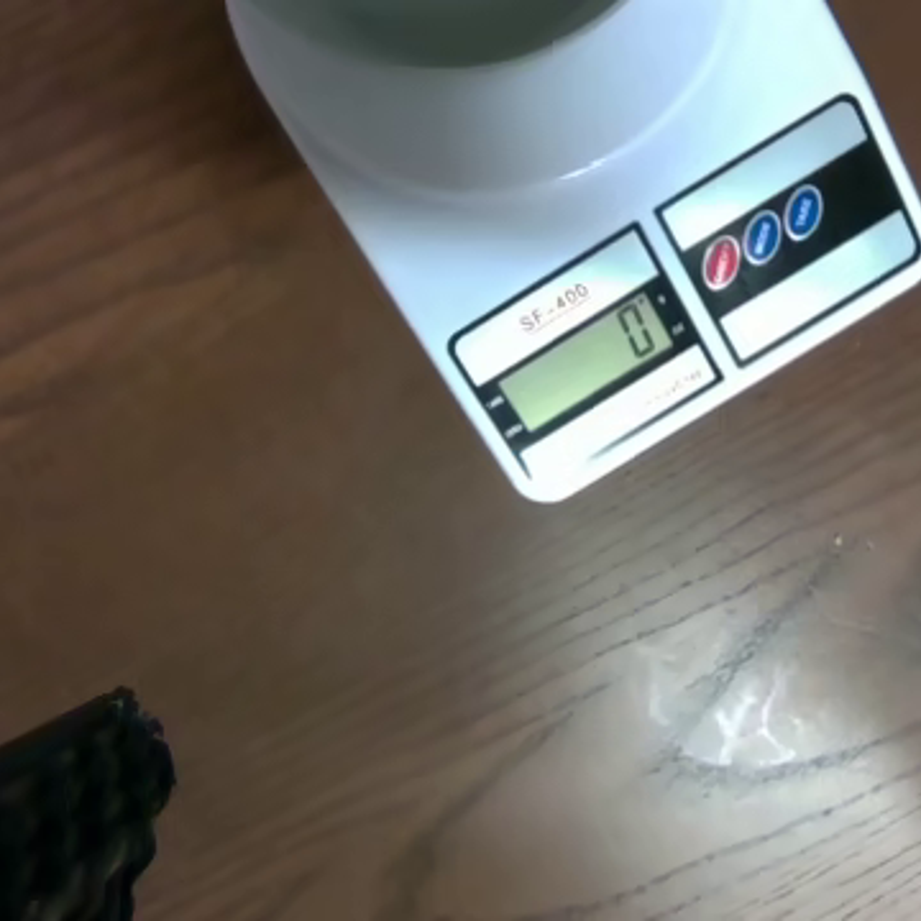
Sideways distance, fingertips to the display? Right: 0.020 m.
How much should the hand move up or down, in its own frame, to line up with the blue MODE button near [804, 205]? Up: 0.031 m.
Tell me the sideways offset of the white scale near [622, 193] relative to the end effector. Right: 0.019 m.
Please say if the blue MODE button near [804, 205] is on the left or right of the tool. Right.
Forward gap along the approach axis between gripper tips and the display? 0.173 m.
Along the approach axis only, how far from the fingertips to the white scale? 0.182 m.
